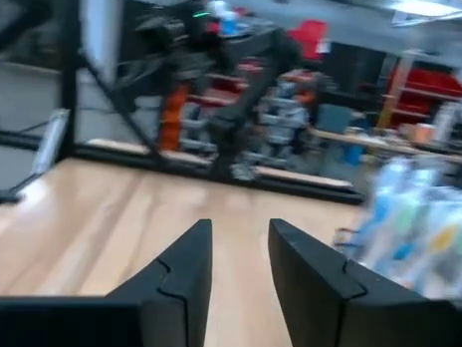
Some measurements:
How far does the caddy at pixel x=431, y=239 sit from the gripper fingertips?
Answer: approx. 0.196 m
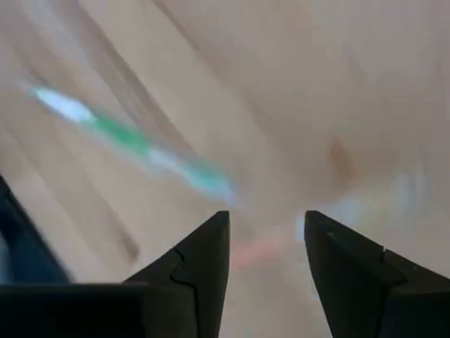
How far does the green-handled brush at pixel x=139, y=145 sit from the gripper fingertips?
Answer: approx. 0.145 m
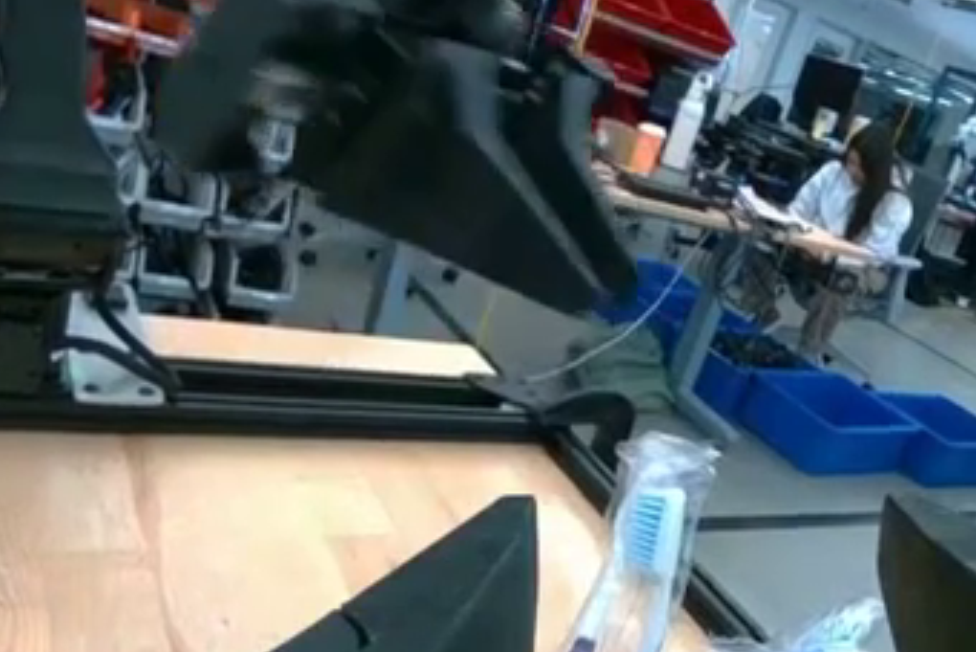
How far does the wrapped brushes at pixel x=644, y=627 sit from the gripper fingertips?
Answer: approx. 0.193 m
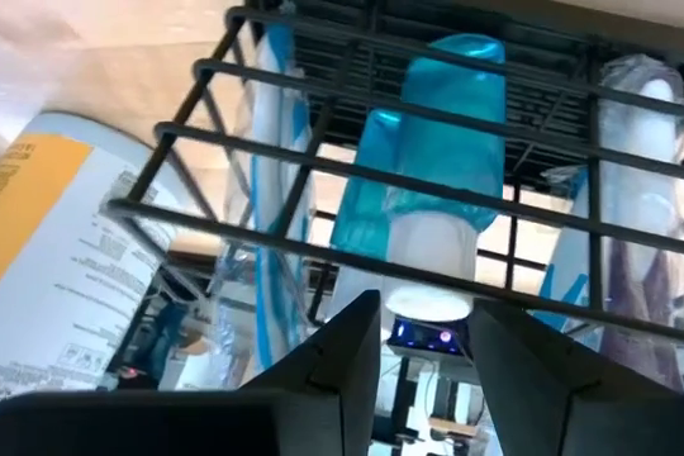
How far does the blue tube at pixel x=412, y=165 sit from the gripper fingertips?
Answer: approx. 0.038 m
